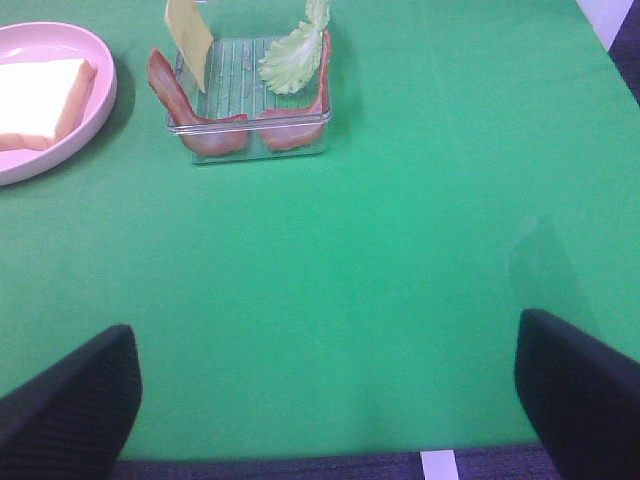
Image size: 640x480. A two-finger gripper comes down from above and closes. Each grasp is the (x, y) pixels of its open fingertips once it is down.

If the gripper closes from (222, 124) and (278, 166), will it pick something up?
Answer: Yes

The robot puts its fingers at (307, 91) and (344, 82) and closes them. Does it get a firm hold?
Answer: Yes

